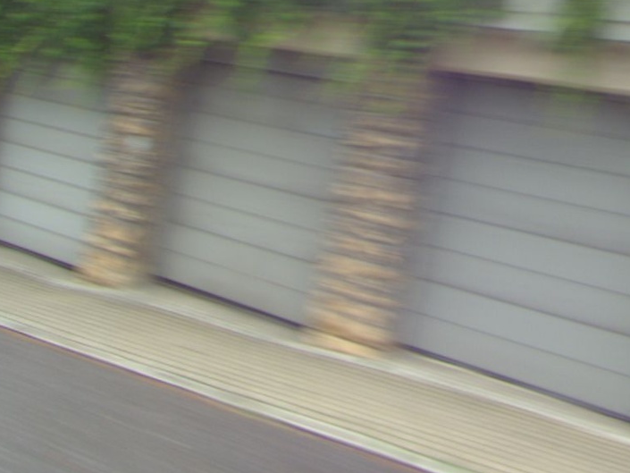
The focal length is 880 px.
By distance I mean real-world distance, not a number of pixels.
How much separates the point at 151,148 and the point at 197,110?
562 millimetres

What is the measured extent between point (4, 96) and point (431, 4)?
6032mm

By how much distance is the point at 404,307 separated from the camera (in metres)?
7.11

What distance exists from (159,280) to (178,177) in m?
0.99

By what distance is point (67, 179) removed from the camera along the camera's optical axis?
9.87 meters

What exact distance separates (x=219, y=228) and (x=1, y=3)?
11.4 ft

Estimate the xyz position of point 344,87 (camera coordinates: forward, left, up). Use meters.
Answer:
(7.56, -0.26, 1.23)

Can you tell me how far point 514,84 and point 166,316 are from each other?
3.51 m

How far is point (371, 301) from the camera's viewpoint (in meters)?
6.93

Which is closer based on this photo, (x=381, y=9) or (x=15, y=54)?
(x=381, y=9)

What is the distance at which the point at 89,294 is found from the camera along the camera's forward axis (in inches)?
335

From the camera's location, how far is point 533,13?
19.7ft

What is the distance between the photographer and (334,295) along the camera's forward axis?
7143 millimetres

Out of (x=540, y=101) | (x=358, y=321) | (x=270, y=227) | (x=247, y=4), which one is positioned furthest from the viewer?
(x=270, y=227)

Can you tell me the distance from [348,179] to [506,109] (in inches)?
54.0

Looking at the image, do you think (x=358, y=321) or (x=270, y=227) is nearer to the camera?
(x=358, y=321)

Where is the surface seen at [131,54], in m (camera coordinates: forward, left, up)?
(8.76, 1.73, 1.69)

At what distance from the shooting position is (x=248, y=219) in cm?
822

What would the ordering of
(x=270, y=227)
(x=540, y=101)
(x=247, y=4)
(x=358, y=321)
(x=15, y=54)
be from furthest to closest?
1. (x=15, y=54)
2. (x=270, y=227)
3. (x=247, y=4)
4. (x=358, y=321)
5. (x=540, y=101)

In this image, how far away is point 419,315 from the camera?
23.1ft

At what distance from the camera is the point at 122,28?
8.41 m

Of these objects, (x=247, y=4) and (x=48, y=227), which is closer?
(x=247, y=4)

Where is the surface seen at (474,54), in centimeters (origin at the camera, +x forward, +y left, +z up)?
(653, -121, 132)
